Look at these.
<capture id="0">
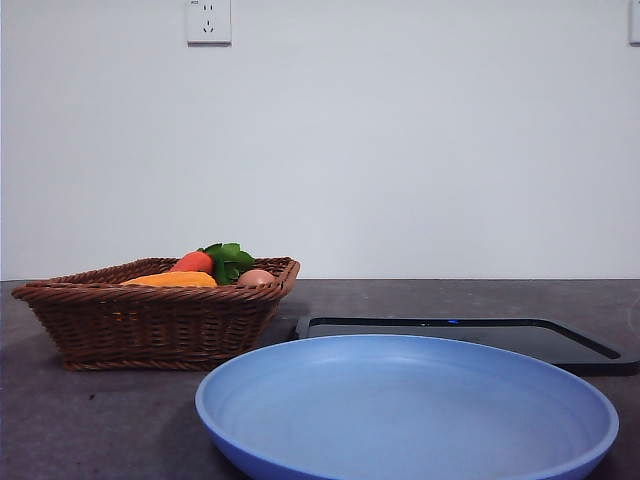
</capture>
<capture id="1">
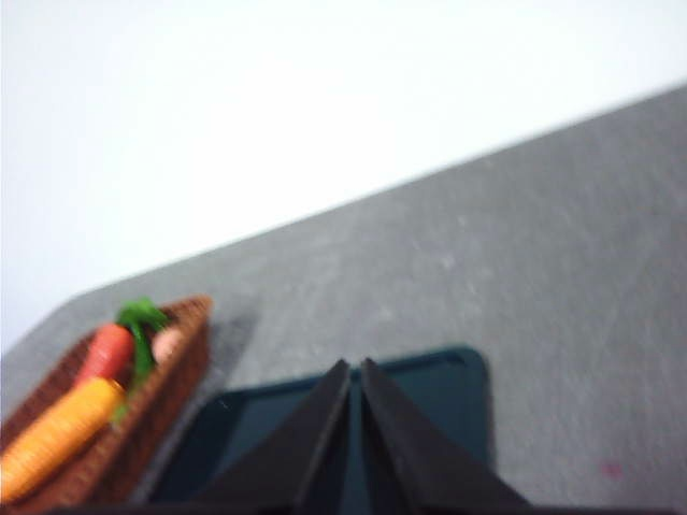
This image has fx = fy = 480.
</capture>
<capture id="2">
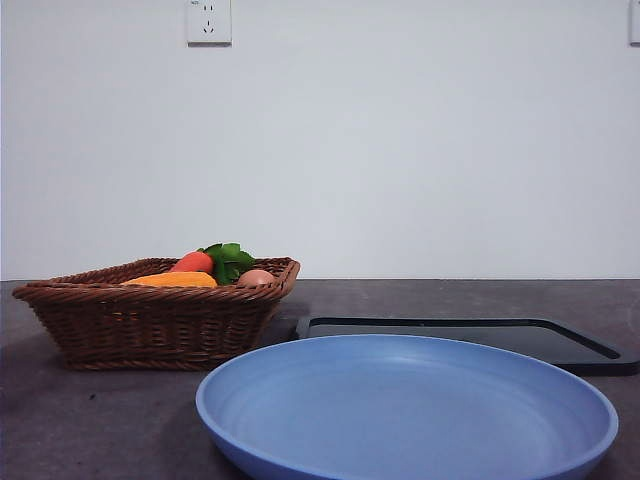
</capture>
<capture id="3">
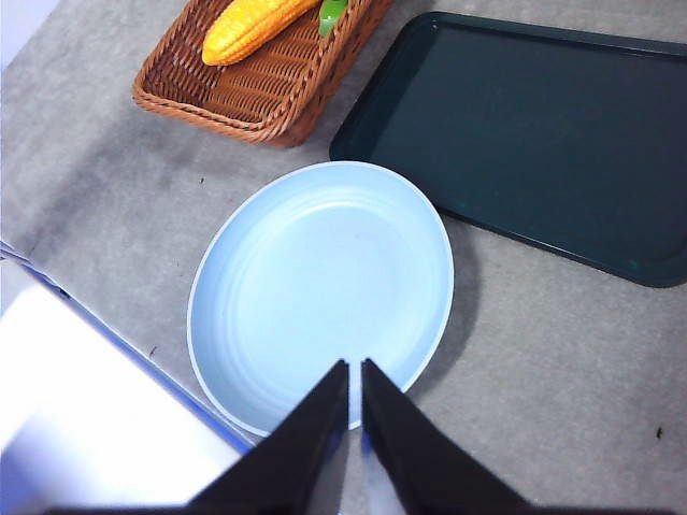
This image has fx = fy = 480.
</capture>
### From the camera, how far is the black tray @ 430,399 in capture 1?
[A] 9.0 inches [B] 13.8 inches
B

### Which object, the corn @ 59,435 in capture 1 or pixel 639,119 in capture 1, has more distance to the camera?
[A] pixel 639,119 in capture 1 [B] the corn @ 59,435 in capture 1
A

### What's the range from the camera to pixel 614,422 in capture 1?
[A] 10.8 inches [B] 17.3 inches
A

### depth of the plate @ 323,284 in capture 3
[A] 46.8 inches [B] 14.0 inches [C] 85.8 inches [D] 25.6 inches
B

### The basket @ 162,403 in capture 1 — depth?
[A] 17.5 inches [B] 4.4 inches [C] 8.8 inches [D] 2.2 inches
A

